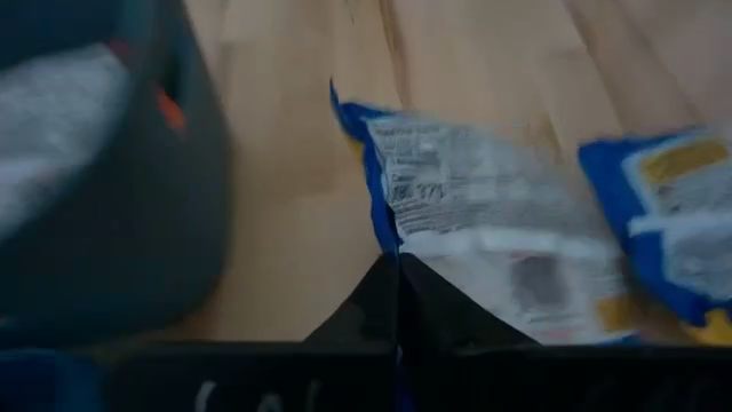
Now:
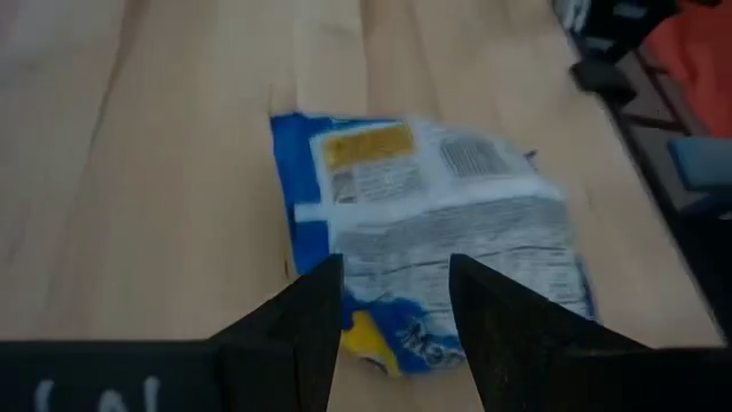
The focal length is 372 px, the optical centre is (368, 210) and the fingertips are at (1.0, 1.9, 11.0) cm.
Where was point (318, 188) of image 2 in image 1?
[640, 203]
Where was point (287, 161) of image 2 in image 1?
[603, 184]
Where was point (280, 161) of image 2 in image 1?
[597, 185]
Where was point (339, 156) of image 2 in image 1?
[656, 172]
